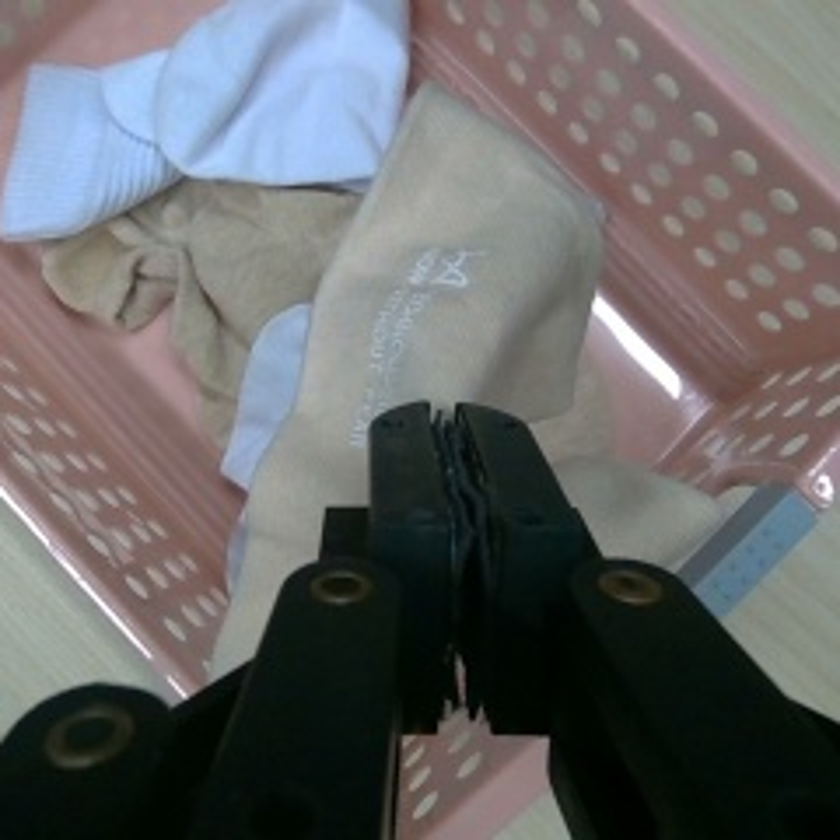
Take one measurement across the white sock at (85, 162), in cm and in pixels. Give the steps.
Actual size: about 5.8 cm
Edge pixels: (15, 148), (173, 180)
Size in pixels = sqrt((173 - 15)^2 + (180 - 148)^2) = 161 px
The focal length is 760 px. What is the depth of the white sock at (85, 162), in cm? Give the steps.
Depth = focal length * actual size / size in pixels = 760 * 5.8 / 161 = 27.4 cm
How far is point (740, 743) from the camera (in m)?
0.05
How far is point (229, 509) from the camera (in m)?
0.27
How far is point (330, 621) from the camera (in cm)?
6.7
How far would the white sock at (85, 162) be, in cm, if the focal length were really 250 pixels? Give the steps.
Depth = focal length * actual size / size in pixels = 250 * 5.8 / 161 = 9.0 cm
